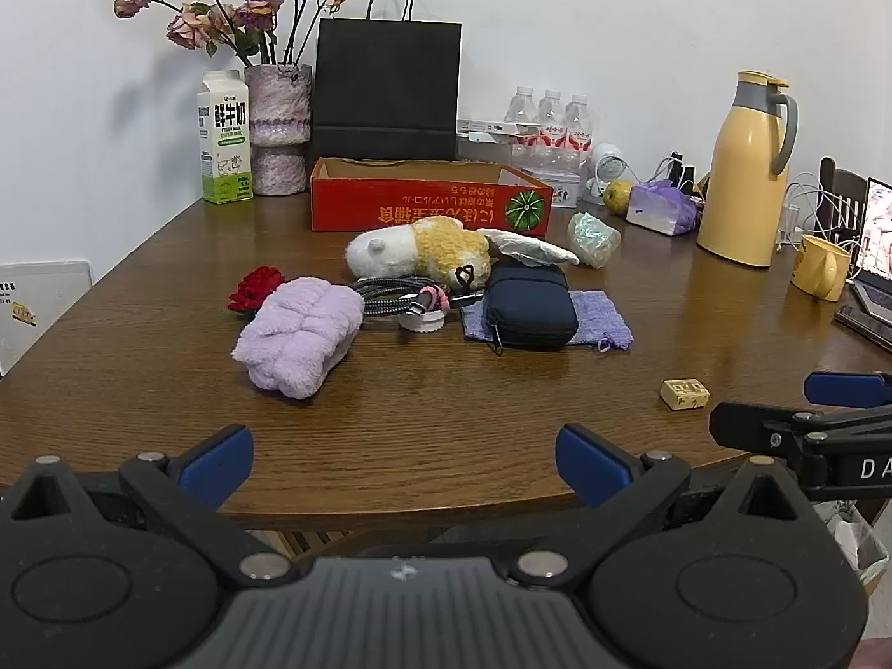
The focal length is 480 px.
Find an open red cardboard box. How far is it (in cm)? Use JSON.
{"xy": [429, 198], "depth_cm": 59.7}
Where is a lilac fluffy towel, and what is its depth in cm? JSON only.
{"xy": [299, 334], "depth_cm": 27.1}
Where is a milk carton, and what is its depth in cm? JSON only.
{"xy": [226, 138], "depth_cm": 71.3}
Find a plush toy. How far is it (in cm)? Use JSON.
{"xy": [427, 252], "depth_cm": 42.4}
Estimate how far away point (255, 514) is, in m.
0.197
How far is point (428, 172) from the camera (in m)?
0.799
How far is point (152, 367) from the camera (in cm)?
29.9
